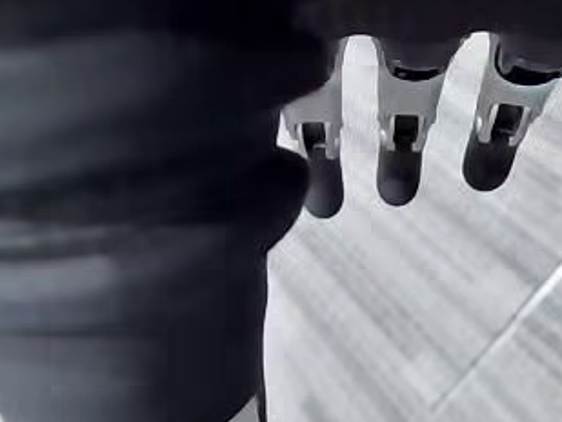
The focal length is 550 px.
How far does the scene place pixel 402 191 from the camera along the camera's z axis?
0.195m

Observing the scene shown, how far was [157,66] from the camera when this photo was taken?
4.9cm

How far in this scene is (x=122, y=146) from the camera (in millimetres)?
51

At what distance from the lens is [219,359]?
0.064 metres

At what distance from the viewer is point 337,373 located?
2.007ft

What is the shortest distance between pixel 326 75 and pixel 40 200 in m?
0.032

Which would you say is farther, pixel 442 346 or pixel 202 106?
pixel 442 346

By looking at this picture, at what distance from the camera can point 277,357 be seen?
68.8 cm

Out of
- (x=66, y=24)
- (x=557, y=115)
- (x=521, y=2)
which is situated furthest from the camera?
(x=557, y=115)

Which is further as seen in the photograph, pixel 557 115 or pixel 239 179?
pixel 557 115

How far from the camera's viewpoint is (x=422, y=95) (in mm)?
154

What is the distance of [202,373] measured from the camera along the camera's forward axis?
0.208 ft

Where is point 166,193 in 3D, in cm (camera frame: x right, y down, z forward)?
(-1.0, -0.1, 5.5)

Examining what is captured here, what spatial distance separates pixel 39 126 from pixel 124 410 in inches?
1.23

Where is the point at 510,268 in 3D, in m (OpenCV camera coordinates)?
(0.218, 0.054, 0.501)

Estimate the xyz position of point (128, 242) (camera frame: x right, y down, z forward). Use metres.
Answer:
(-0.014, 0.003, 0.055)

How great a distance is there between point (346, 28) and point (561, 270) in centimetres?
46.7

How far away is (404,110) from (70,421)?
0.124 meters

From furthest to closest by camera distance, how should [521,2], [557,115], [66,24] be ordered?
[557,115] → [521,2] → [66,24]

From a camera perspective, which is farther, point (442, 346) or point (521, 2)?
point (442, 346)

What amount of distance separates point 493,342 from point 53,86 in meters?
0.509

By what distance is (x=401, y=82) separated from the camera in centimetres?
15.0
